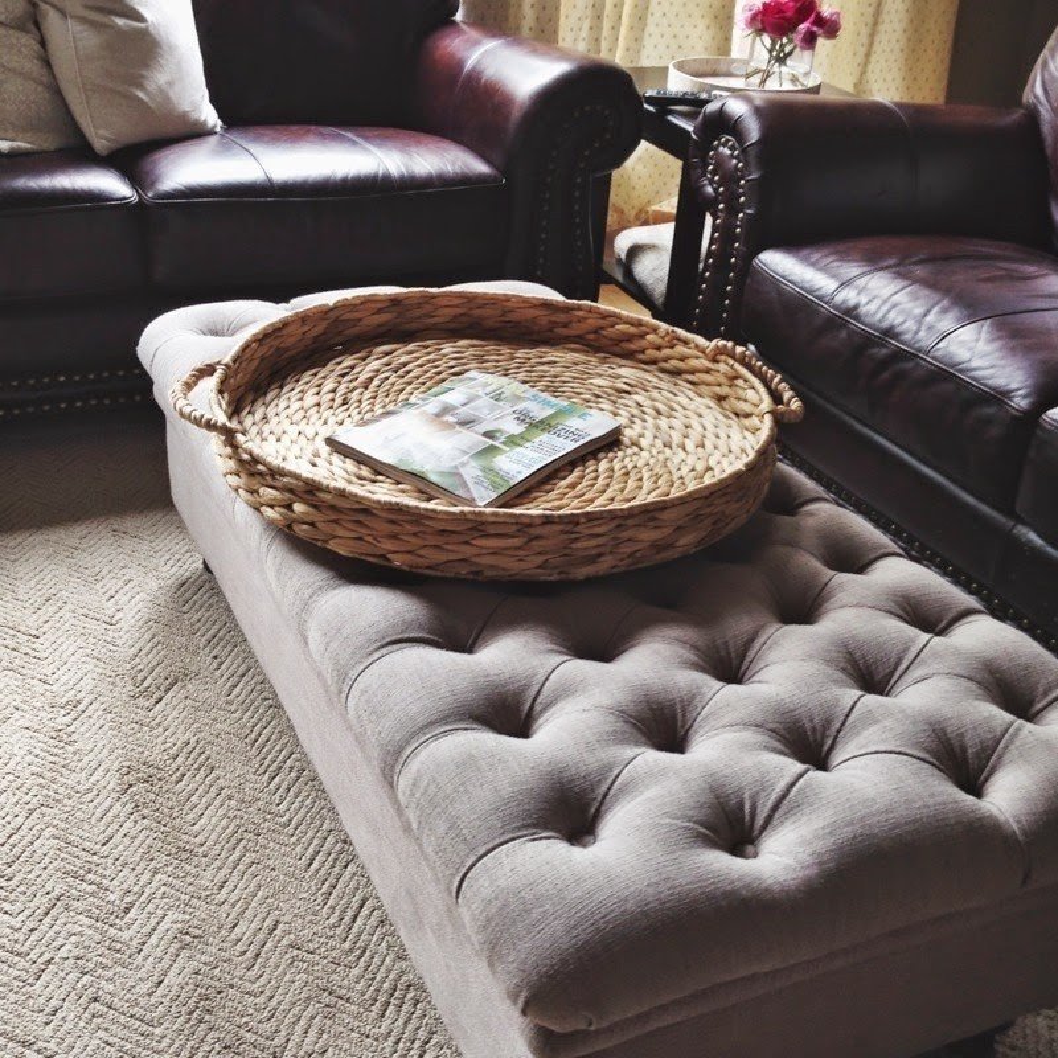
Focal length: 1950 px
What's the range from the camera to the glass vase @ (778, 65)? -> 3.617 m
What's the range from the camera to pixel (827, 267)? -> 3.012 m
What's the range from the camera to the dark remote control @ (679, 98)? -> 3.543 m
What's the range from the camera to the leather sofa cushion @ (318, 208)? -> 3.205 m
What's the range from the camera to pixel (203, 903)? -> 2.308 m
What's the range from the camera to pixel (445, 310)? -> 2.651 m
